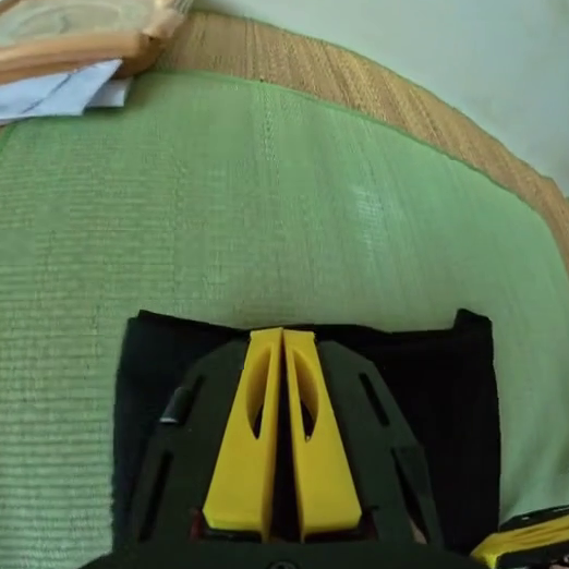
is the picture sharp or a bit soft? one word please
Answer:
soft
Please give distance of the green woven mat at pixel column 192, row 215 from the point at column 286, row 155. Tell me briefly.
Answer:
Close to 167mm.
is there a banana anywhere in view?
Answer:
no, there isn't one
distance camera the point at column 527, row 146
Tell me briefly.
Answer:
1005mm from the camera.
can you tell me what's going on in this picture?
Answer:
a gripper with yellow fingers is held over a black cloth lying on a green woven mat, with some papers and a wooden-looking item in the top left corner.
